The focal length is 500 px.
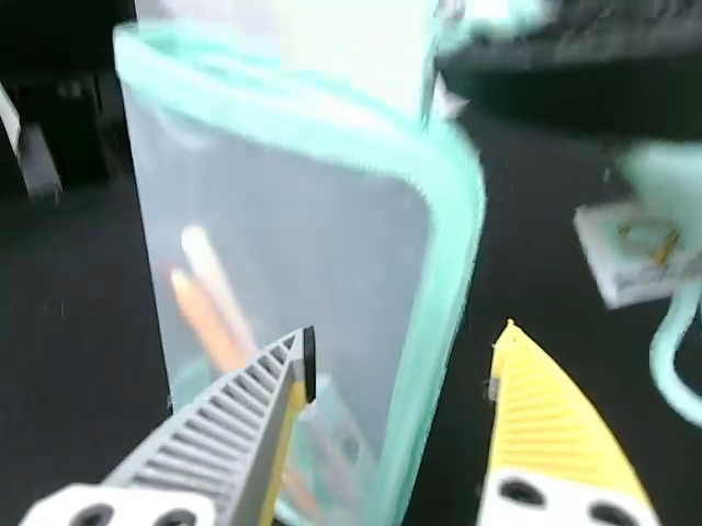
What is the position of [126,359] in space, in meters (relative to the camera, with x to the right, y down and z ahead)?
(-0.135, 0.066, 0.318)

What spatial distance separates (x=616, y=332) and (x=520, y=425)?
13.23 inches

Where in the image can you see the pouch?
(297, 230)

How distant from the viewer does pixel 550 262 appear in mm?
434

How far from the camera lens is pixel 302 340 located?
0.417 ft

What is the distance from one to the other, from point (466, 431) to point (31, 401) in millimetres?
258

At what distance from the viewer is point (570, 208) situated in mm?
505

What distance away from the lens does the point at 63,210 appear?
43.9 cm

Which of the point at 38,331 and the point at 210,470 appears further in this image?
the point at 38,331

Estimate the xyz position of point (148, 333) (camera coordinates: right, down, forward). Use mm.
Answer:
(-128, 52, 336)

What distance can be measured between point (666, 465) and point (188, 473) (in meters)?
0.31

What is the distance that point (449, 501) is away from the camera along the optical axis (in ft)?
0.89

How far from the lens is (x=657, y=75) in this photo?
7.8cm

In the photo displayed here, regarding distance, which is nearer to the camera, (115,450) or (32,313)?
(115,450)

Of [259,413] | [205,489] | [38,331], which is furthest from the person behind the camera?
[38,331]

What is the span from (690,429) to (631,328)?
0.283 feet

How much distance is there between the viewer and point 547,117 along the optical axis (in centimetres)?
9.1

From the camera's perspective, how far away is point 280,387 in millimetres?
106
